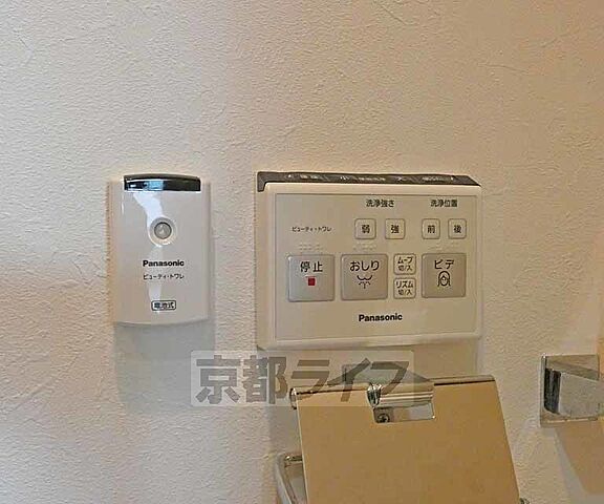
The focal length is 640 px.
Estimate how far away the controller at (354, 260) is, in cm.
45.3
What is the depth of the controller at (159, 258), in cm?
42.8
